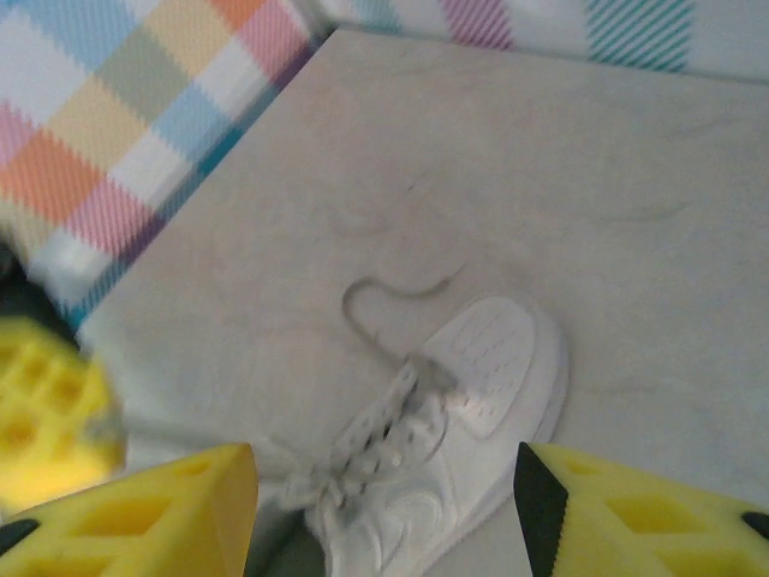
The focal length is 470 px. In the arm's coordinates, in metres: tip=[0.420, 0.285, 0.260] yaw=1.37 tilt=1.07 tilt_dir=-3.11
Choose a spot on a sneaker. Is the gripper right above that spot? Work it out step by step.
Sneaker: pixel (417, 471)
Where the gripper would land: (546, 545)
Offset right in the picture ~ -0.054 m
Offset up in the picture ~ 0.035 m
Picture right, in the arm's axes = (cos(yaw), sin(yaw)) = (cos(1.37), sin(1.37)) = (0.199, 0.980)
Picture up, in the arm's axes = (-sin(yaw), cos(yaw)) = (-0.980, 0.199)
Move = offset right * picture right + offset up * picture up = -0.054 * (0.199, 0.980) + 0.035 * (-0.980, 0.199) = (-0.045, -0.046) m
Goal = tip + move = (0.420, 0.285) + (-0.045, -0.046) = (0.375, 0.239) m
Length of the move = sqrt((-0.045)**2 + (-0.046)**2) = 0.064 m
Lined up (within 0.02 m)? 0.064 >= 0.02, so no
